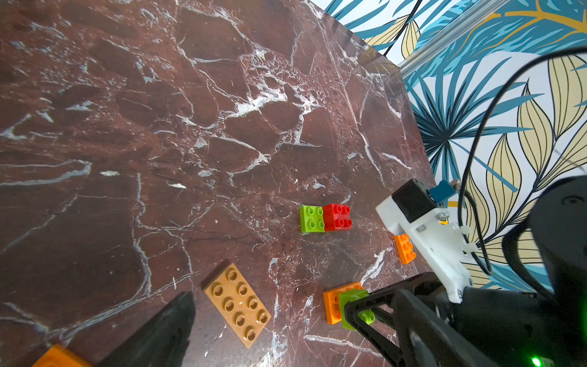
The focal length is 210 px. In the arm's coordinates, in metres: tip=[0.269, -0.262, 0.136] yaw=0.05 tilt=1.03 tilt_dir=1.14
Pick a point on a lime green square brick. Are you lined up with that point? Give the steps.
Lime green square brick: at (310, 213)
Going straight down, the gripper lands at: (213, 288)
Gap right in the image: about 0.110 m
Gap up in the image: about 0.078 m
Image right, in the arm's axes = (cos(yaw), sin(yaw)) = (cos(0.05), sin(0.05)) = (0.999, 0.050)
Image up, in the arm's axes = (-sin(yaw), cos(yaw)) = (-0.050, 0.999)
Move = gap right * image right + gap up * image up = 0.110 * (0.999, 0.050) + 0.078 * (-0.050, 0.999) = (0.106, 0.083) m
Goal = tip + move = (0.269, -0.262) + (0.106, 0.083) = (0.375, -0.179) m
Distance to move = sqrt(0.106^2 + 0.083^2) = 0.135 m
Lined up (within 0.02 m)? 0.135 >= 0.02, so no
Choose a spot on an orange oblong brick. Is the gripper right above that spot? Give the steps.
Orange oblong brick: at (331, 296)
Going straight down, the gripper lands at: (213, 288)
Gap right in the image: about 0.143 m
Gap up in the image: about -0.013 m
Image right, in the arm's axes = (cos(yaw), sin(yaw)) = (cos(0.05), sin(0.05)) = (0.999, 0.050)
Image up, in the arm's axes = (-sin(yaw), cos(yaw)) = (-0.050, 0.999)
Move = gap right * image right + gap up * image up = 0.143 * (0.999, 0.050) + (-0.013) * (-0.050, 0.999) = (0.144, -0.006) m
Goal = tip + move = (0.269, -0.262) + (0.144, -0.006) = (0.413, -0.268) m
Distance to move = sqrt(0.144^2 + (-0.006)^2) = 0.144 m
Lined up (within 0.02 m)? 0.144 >= 0.02, so no
